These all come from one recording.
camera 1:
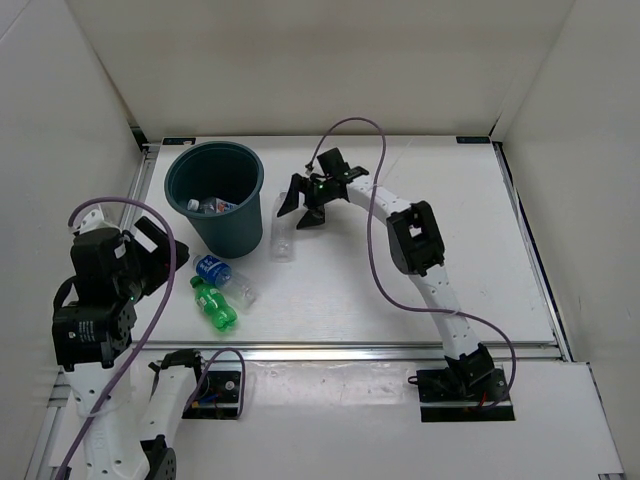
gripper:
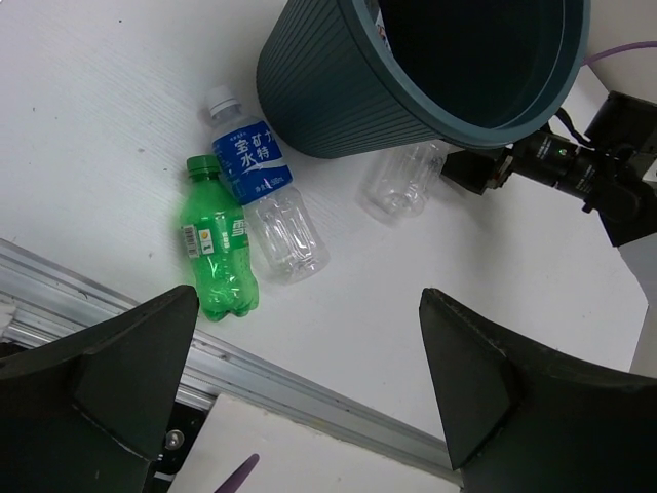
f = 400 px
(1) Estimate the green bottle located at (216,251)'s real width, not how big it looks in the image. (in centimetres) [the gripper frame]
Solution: 5.9 cm
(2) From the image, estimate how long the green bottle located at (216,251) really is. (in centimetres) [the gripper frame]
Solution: 15.5 cm
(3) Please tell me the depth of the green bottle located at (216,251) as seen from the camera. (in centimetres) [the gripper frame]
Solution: 37.7 cm
